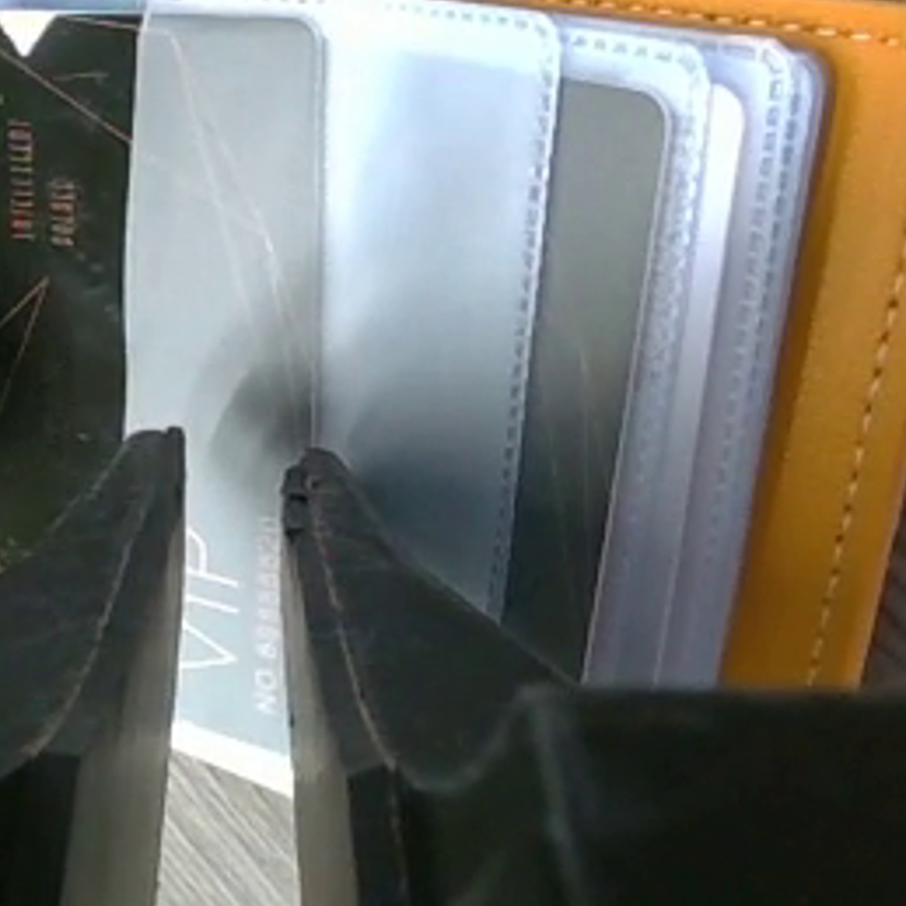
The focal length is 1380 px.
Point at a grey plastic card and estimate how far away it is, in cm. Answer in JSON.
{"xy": [222, 218], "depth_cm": 15.0}
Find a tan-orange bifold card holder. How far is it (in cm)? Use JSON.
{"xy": [904, 64], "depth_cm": 10.8}
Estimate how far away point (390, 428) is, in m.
0.14
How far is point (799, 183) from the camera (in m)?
0.11
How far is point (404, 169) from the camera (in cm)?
13.6
